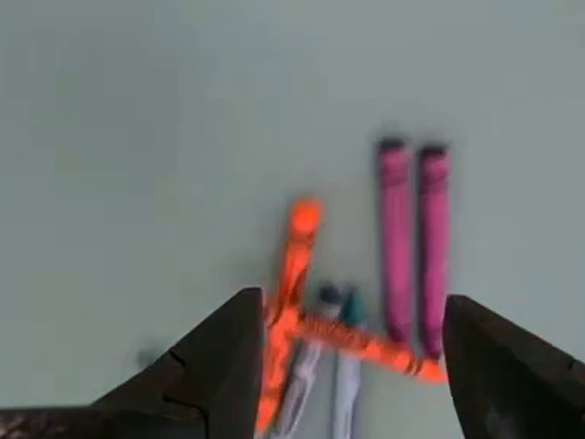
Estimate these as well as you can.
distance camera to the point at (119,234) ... 12.8 cm
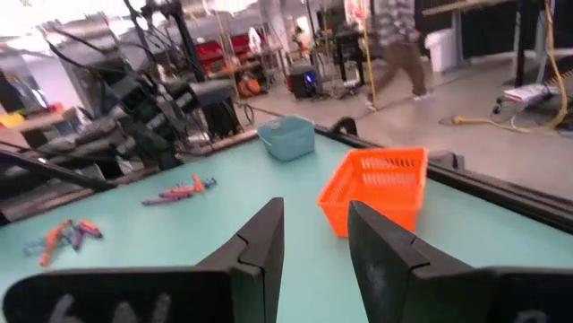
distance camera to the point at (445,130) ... 292.2 cm
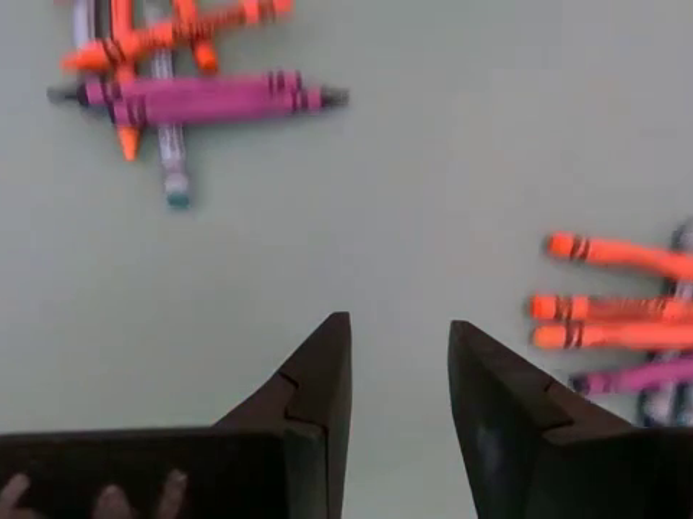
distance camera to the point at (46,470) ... 3.5 cm
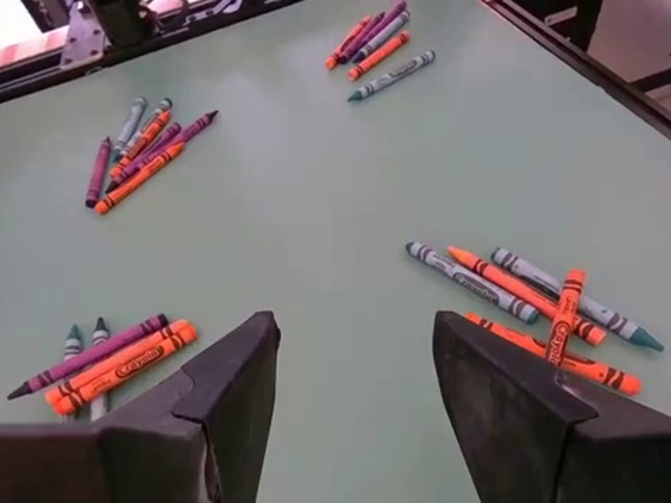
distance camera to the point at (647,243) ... 26.7 cm
